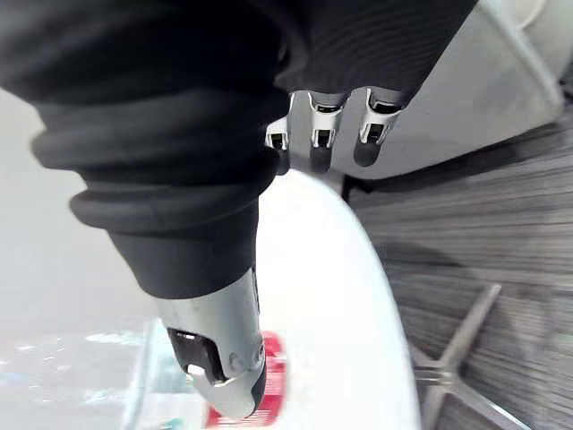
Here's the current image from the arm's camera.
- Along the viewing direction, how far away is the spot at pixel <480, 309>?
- 24.2 inches
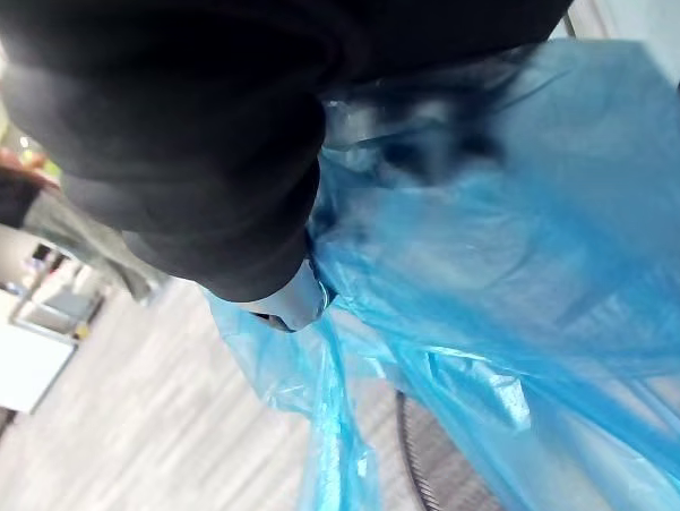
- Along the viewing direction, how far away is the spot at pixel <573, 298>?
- 6.8 inches
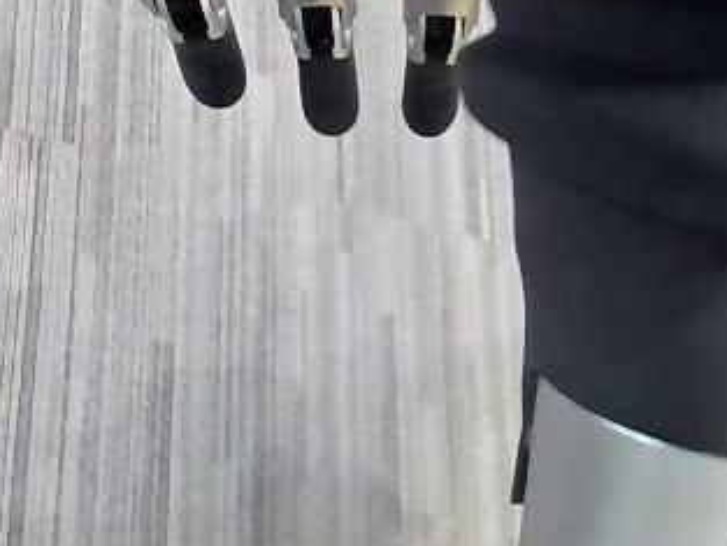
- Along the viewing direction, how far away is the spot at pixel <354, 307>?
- 32.0 inches
